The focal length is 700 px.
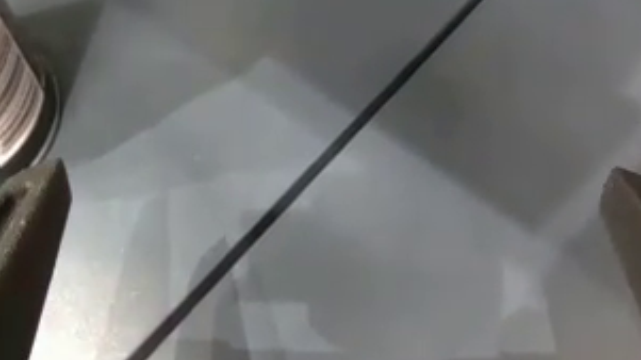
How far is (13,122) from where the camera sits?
0.192m

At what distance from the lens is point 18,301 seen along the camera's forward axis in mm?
96

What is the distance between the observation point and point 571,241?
203mm

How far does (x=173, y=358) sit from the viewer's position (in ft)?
0.593

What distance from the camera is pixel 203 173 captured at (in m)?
0.209

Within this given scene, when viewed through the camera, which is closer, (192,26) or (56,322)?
(56,322)

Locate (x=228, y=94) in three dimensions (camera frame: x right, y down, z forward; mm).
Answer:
(-29, -27, 223)

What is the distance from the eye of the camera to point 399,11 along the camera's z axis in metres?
0.242

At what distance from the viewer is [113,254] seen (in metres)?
0.195

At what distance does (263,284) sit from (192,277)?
0.020 metres

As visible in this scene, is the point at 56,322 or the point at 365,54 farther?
the point at 365,54

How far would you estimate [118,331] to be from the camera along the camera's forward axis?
184 mm

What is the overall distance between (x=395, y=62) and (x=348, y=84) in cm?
1.8

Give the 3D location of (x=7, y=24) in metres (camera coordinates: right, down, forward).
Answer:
(-0.084, -0.042, 0.185)

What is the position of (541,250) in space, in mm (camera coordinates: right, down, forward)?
(63, 20, 201)

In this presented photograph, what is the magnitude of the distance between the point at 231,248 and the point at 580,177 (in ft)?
0.349

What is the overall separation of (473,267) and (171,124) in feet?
0.330

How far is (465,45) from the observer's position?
0.235m

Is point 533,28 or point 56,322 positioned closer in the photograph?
point 56,322

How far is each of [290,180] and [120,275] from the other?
57mm

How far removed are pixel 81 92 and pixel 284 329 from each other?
0.334 ft
